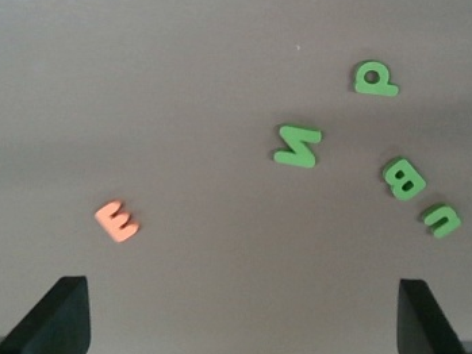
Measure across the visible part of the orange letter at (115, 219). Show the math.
True span ≈ 3.2 cm
Endpoints: (104, 206), (130, 237)
Span in pixels = √((130 - 104)² + (237 - 206)²) = 40 px
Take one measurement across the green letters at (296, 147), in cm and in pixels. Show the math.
True span ≈ 3.0 cm
Endpoints: (293, 165), (301, 128)
Span in pixels = √((301 - 293)² + (165 - 128)²) = 38 px
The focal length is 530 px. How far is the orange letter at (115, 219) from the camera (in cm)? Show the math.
Depth = focal length · true span / span in pixels = 530 · 3.2 / 40 = 42.4 cm
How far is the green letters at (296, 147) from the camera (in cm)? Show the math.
Depth = focal length · true span / span in pixels = 530 · 3.0 / 38 = 41.8 cm
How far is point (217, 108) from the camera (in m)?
0.40
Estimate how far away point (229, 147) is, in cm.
40.9
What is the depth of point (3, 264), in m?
0.43
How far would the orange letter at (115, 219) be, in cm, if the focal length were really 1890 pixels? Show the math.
Depth = focal length · true span / span in pixels = 1890 · 3.2 / 40 = 151.2 cm
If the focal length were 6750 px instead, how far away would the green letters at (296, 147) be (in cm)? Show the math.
Depth = focal length · true span / span in pixels = 6750 · 3.0 / 38 = 532.9 cm
